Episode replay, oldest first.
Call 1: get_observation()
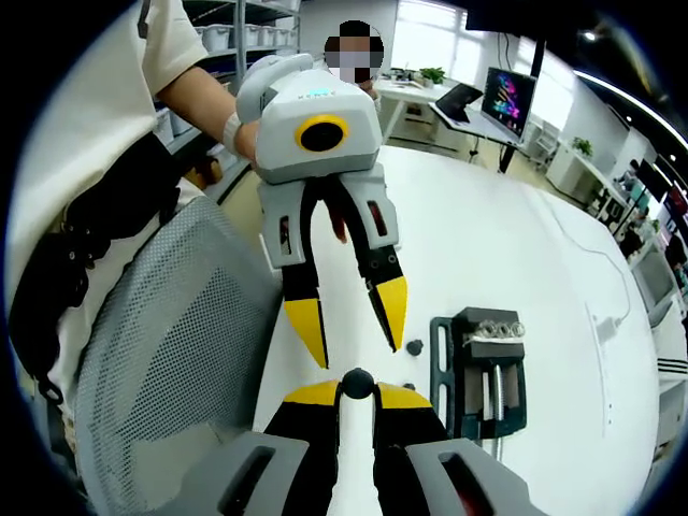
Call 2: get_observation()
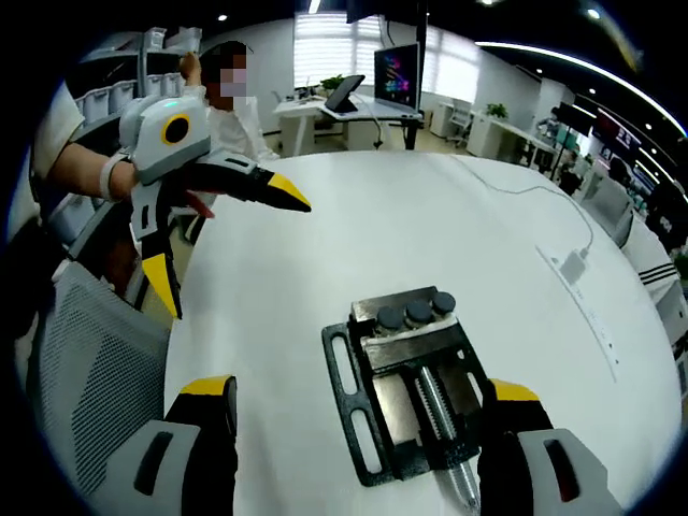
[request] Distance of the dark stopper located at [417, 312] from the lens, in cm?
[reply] 15.6 cm
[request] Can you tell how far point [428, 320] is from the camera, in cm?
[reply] 15.6 cm
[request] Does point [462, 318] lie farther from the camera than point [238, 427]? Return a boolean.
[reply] true
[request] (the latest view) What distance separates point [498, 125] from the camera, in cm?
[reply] 243.6 cm
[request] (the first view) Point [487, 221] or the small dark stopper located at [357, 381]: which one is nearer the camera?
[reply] the small dark stopper located at [357, 381]
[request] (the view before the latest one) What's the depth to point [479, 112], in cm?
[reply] 68.1 cm
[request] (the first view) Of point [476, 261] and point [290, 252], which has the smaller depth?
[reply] point [290, 252]
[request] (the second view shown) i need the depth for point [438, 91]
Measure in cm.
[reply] 305.9 cm
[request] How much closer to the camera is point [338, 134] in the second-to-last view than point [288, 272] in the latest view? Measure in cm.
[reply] 15.6 cm
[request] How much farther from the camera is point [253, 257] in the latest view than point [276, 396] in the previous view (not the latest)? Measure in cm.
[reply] 7.2 cm
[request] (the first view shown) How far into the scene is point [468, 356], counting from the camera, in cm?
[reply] 20.4 cm
